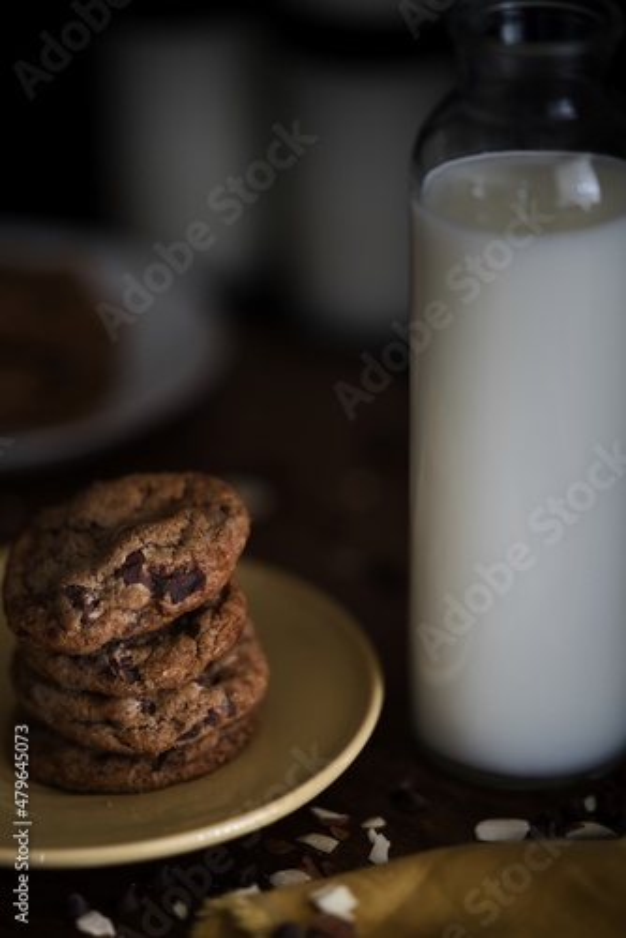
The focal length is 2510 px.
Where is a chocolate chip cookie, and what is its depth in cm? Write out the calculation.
Location: (150, 710)
Endpoints: (27, 711), (265, 689)
Size in the image = √((265 − 27)² + (711 − 689)²) = 239 px
Actual size ≈ 7.2 cm
Distance = focal length × actual size / size in the image = 2510 × 7.2 / 239 = 75.6 cm
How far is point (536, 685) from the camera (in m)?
0.791
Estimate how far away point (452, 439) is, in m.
0.774
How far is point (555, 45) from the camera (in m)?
0.750
